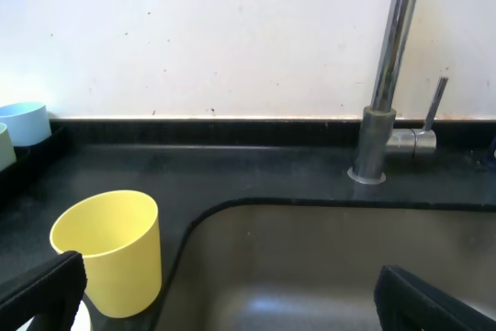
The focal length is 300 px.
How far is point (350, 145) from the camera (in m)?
0.474
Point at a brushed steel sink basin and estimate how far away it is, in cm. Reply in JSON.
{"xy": [277, 271], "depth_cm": 39.2}
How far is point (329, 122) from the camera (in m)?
0.462
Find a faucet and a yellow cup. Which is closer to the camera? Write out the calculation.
Faucet: at (381, 141), depth ≈ 36.5 cm
Yellow cup: at (106, 229), depth ≈ 25.8 cm
Depths: 25.8 < 36.5
Closer: yellow cup
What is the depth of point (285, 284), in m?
0.387
